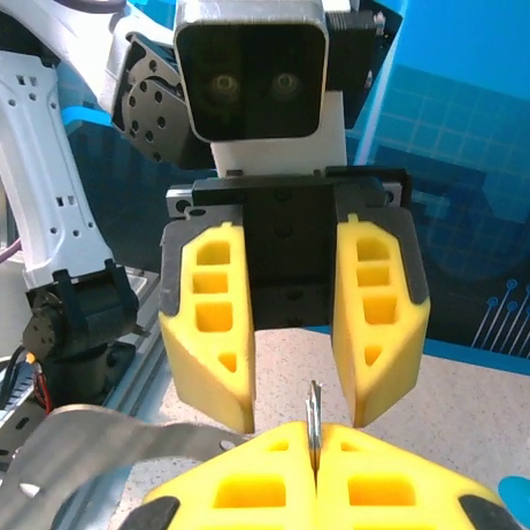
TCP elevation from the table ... 29.4cm
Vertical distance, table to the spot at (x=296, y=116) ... 34.9cm
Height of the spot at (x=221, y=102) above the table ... 34.8cm
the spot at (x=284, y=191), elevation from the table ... 32.2cm
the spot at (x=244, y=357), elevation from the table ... 29.2cm
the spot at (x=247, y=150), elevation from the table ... 33.0cm
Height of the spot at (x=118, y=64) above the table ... 34.0cm
